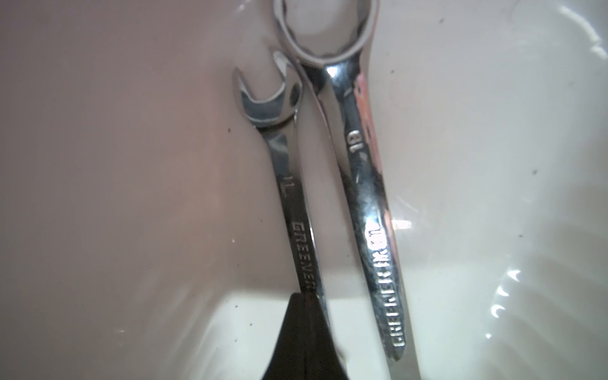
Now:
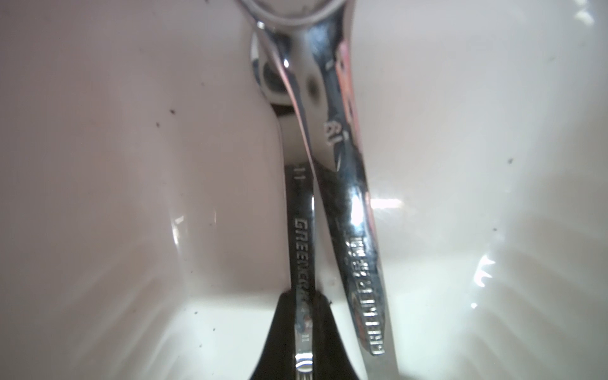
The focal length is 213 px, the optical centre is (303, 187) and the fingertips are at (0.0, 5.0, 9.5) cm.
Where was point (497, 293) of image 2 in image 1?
[522, 298]
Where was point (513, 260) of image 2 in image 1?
[539, 265]
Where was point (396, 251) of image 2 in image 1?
[414, 259]
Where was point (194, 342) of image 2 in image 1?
[231, 336]
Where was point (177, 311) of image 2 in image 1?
[221, 302]
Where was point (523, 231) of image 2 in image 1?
[548, 237]
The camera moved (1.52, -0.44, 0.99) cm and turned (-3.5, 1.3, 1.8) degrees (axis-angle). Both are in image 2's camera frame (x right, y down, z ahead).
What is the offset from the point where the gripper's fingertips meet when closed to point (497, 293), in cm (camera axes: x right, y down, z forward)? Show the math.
In image 1: (522, 298)
Lens distortion: small
Corrected for the turn = (522, 298) rotated by (3.5, -1.3, -1.8) degrees = (509, 273)
Disparity in y = 273 - 293 = -20 px
Pixels from centre = 273 - 187 = 86 px
Depth = (focal length * move down - pixels from centre * move ahead) / disparity = (213 * (-0.44) - 86 * 0.99) / (-20) = (-93.72 - 85.14) / (-20) = -178.86 / (-20) = 8.9 cm
Right of the camera ≈ 8.2 cm
Down from the camera ≈ 4.2 cm
From the fingertips = (right, down, depth) - fingertips = (8.2, 4.2, 8.9) - (0.0, 5.0, 9.5) = (8.2, -0.8, -0.6) cm
Between the fingers? no
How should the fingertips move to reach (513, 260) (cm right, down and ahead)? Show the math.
In image 1: (539, 265)
Lens distortion: small
Corrected for the turn = (539, 265) rotated by (3.5, -1.3, -1.8) degrees = (526, 242)
Disparity in y = 242 - 260 = -18 px
Pixels from centre = 242 - 187 = 55 px
Depth = (focal length * move down - pixels from centre * move ahead) / disparity = (213 * (-0.44) - 55 * 0.99) / (-18) = (-93.72 - 54.45) / (-18) = -148.17 / (-18) = 8.2 cm
Right of the camera = (x - centre x) * depth / focal length = (513 - 303) * 8.2 / 213 = 8.1 cm
Down from the camera = (y - centre y) * depth / focal length = (260 - 187) * 8.2 / 213 = 2.8 cm
From the fingertips = (right, down, depth) - fingertips = (8.1, 2.8, 8.2) - (0.0, 5.0, 9.5) = (8.1, -2.2, -1.3) cm
Between the fingers? no
